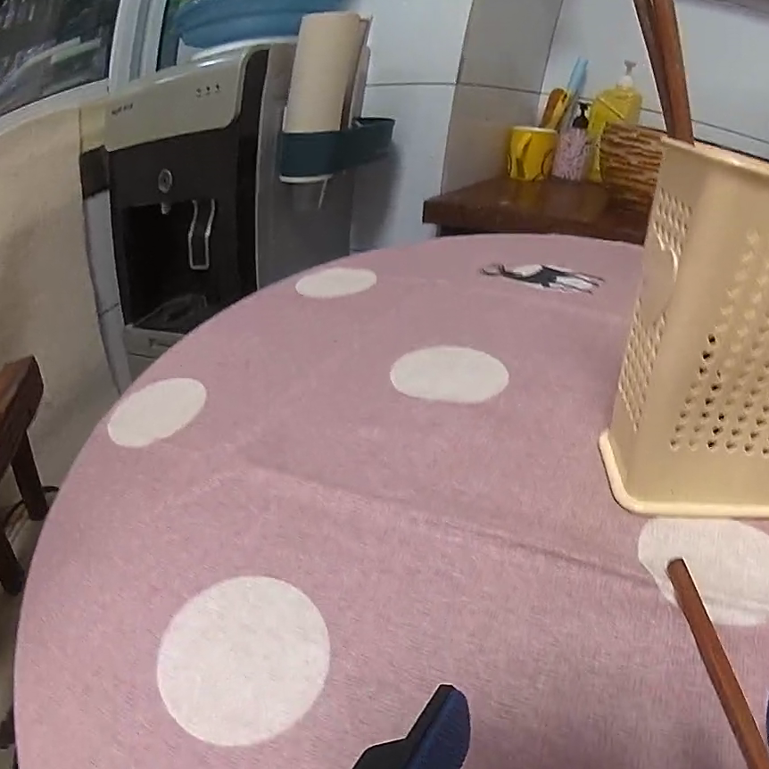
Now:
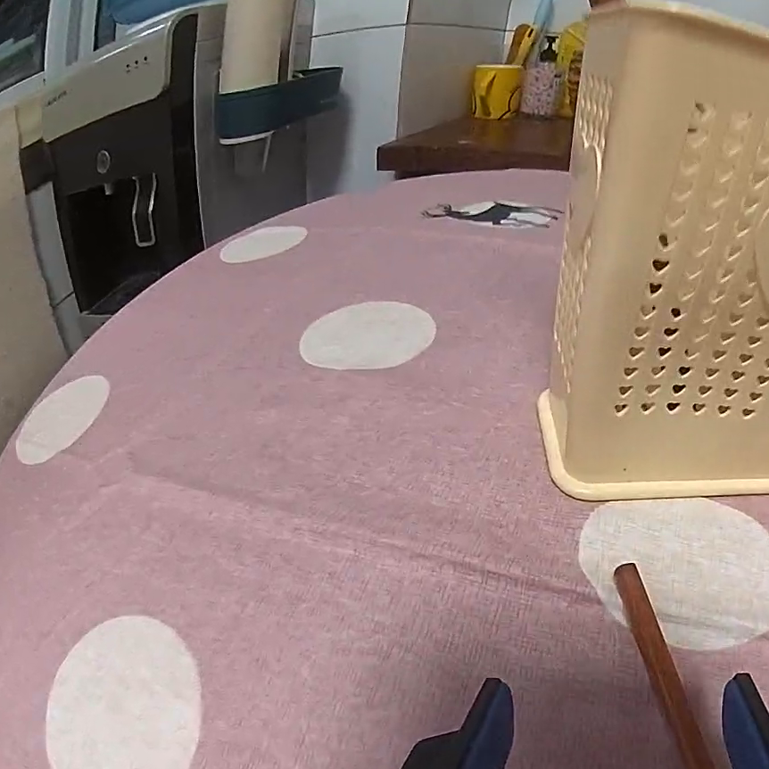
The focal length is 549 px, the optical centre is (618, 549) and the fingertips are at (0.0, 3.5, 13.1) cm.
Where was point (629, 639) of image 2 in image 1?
[679, 613]
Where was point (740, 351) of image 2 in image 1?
[763, 405]
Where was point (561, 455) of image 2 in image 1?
[622, 480]
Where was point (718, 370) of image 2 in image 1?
[746, 418]
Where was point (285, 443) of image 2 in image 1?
[390, 455]
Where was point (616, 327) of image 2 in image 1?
[678, 384]
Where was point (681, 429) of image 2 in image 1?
[716, 463]
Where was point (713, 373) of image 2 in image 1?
[742, 420]
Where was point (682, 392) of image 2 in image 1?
[719, 434]
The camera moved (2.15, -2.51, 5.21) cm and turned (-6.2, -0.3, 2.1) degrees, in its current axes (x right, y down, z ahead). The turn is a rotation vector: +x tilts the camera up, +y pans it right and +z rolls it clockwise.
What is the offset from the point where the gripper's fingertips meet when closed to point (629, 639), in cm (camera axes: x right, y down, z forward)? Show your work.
Same point in image 1: (679, 613)
Lens distortion: small
Without the rotation = (679, 613) rotated by (6.2, 0.3, -2.1) degrees = (683, 551)
Shift in y = 551 − 639 = -88 px
Pixels from centre = 551 − 549 = 2 px
Depth = (focal length × move down − pixels from centre × move ahead) / shift = (549 × (-2.51) − 2 × 5.21) / (-88) = (-1377.99 − 10.42) / (-88) = -1388.41 / (-88) = 15.8 cm
Right of the camera = (x − centre x) × depth / focal length = (629 − 618) × 15.8 / 549 = 0.3 cm
Down from the camera = (y − centre y) × depth / focal length = (639 − 549) × 15.8 / 549 = 2.6 cm
Offset = (right, down, depth) − fingertips = (0.3, 2.6, 15.8) − (0.0, 3.5, 13.1) = (0.3, -0.9, 2.7) cm
If I closed now, would that point be between the fingertips? no
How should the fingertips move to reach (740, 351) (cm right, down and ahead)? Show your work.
Same point in image 1: (763, 405)
Lens distortion: too large to triangulate
Estimated depth ≈ 15.2 cm
Right of the camera ≈ 3.6 cm
Down from the camera ≈ -5.8 cm
Offset = (right, down, depth) − fingertips = (3.6, -5.8, 15.2) − (0.0, 3.5, 13.1) = (3.6, -9.3, 2.1) cm
If I closed now, would that point be between the fingertips? no
